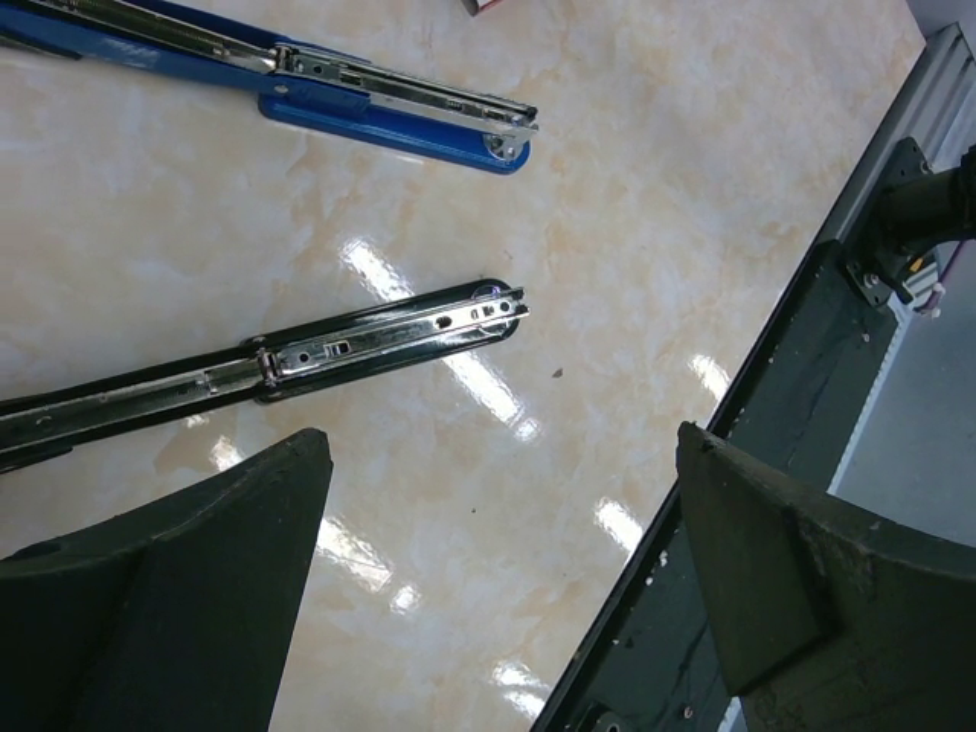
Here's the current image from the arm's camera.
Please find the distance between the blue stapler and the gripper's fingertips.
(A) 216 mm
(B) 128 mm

(A)

